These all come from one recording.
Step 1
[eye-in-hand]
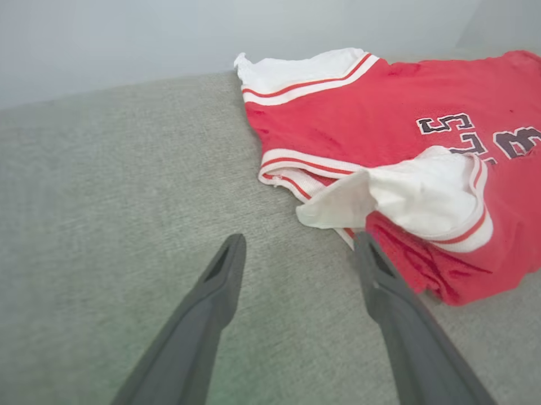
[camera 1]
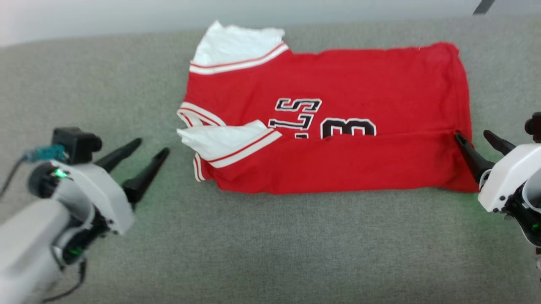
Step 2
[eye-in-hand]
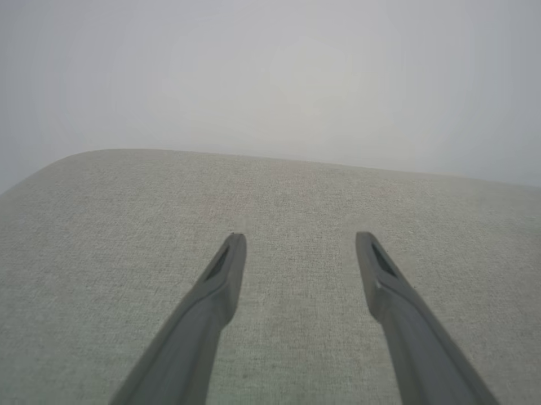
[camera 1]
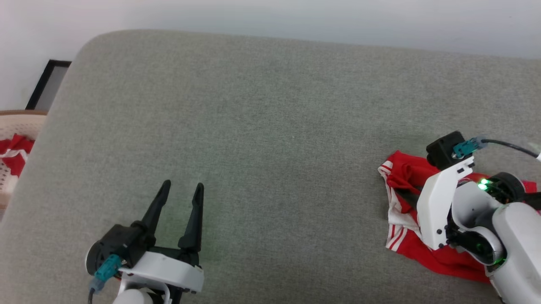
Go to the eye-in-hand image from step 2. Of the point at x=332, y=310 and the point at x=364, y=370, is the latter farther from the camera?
No.
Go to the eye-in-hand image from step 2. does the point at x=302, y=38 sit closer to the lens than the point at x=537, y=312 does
No.
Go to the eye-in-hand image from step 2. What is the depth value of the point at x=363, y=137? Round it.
56cm.
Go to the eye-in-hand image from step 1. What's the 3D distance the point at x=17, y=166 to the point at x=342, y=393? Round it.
29cm.
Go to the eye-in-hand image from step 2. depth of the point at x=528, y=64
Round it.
45cm.
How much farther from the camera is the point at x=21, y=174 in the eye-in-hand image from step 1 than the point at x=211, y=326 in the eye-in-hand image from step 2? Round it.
16cm.
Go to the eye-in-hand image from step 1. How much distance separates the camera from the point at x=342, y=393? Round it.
15cm.
